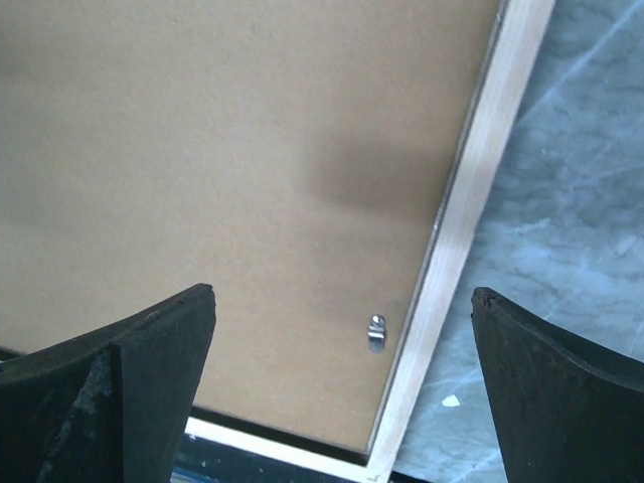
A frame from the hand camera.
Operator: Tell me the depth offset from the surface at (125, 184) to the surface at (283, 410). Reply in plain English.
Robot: It's 1.9in farther away.
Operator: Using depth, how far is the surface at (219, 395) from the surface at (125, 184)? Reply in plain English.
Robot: Estimated: 5.7in.
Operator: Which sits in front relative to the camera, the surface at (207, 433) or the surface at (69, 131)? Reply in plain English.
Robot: That's the surface at (69, 131).
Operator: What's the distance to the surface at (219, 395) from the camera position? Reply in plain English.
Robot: It's about 11.4in away.
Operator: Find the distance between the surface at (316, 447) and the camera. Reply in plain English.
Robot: 11.2in or so.
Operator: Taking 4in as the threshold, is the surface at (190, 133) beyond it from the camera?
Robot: Yep
